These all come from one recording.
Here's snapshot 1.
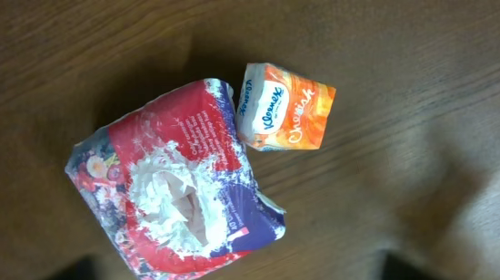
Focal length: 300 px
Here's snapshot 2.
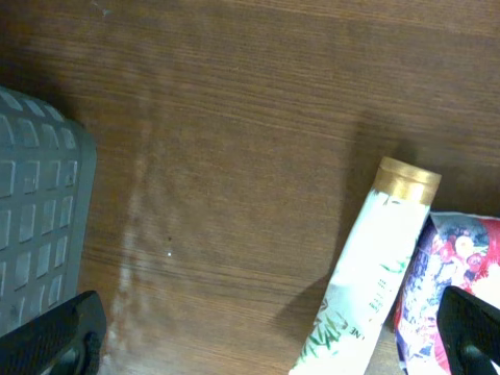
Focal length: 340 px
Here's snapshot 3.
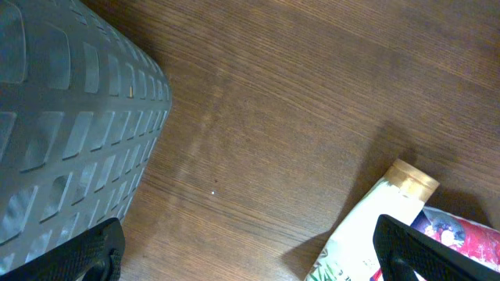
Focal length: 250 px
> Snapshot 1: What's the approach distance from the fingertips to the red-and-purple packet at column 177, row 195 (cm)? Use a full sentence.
The along-axis distance from the fingertips to the red-and-purple packet at column 177, row 195 works out to 9.3 cm.
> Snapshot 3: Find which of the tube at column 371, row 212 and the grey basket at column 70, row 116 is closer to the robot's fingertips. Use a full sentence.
If you compare the tube at column 371, row 212 and the grey basket at column 70, row 116, the one nearest the gripper jaws is the grey basket.
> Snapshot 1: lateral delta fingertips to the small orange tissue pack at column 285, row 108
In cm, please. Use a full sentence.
The left-right offset of the small orange tissue pack at column 285, row 108 with respect to the end effector is 3.1 cm to the right.
